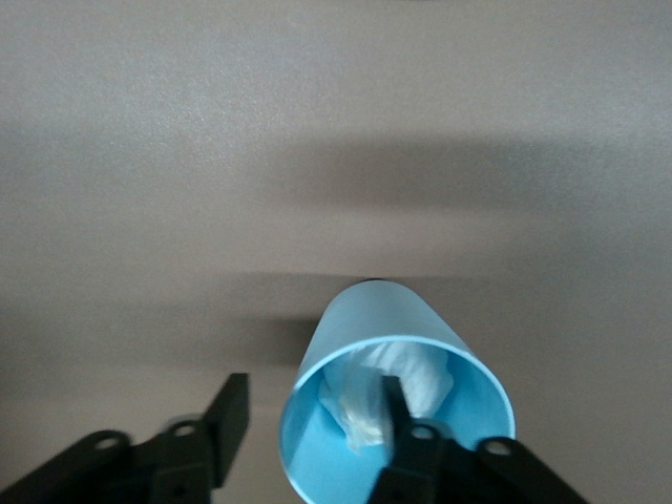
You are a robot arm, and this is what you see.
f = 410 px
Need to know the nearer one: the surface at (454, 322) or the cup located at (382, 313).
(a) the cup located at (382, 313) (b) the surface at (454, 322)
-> (a) the cup located at (382, 313)
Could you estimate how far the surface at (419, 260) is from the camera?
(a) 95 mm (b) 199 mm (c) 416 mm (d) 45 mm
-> (b) 199 mm
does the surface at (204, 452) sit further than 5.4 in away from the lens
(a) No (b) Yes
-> (a) No
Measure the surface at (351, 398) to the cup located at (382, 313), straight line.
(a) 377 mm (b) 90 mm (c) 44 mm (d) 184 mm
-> (c) 44 mm
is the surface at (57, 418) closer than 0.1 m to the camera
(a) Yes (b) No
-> (b) No
